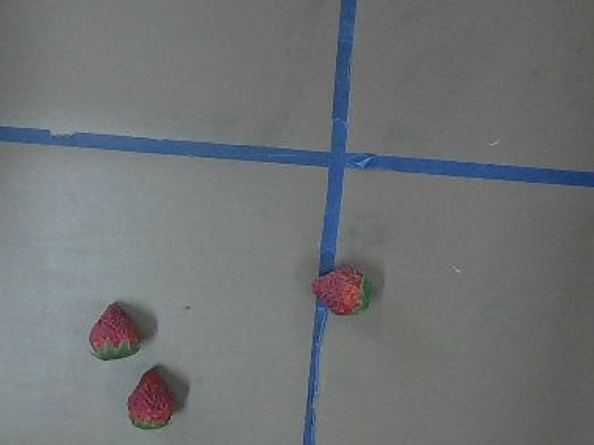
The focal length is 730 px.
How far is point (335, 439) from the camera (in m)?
0.516
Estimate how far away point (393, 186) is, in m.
0.486
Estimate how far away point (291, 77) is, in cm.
47.4
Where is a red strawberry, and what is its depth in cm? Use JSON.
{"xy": [150, 402], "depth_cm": 48.5}
